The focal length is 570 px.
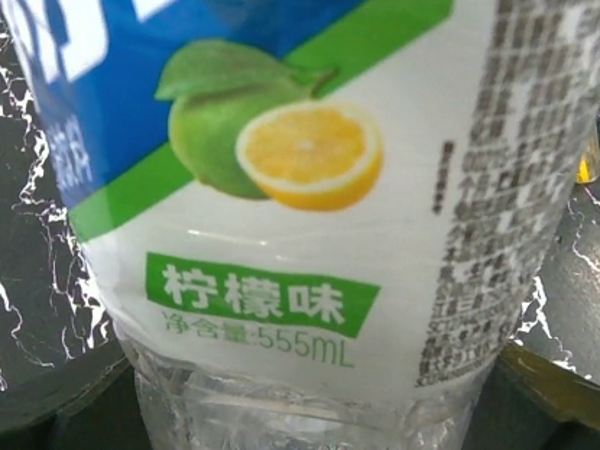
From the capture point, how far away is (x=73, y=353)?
1.546 ft

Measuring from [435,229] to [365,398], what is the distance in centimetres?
3.5

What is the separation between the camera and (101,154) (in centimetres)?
6.4

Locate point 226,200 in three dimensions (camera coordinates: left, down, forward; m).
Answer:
(0.008, -0.003, 0.065)

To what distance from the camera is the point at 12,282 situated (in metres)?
0.508

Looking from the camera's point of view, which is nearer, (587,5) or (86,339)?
(587,5)

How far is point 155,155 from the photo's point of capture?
63 millimetres

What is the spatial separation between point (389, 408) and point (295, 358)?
0.019 meters

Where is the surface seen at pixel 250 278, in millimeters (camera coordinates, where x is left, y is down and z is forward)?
(6, 7, 71)

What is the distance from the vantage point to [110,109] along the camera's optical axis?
61mm

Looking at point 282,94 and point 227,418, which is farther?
point 227,418

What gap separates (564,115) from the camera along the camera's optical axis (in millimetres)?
60

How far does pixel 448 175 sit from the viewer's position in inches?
2.38

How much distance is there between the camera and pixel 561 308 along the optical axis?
327 mm

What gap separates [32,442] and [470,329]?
0.057m

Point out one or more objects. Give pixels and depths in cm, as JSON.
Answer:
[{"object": "blue-label bottle", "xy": [292, 132], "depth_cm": 5.9}]

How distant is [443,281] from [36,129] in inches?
20.60

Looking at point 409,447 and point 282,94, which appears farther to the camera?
point 409,447
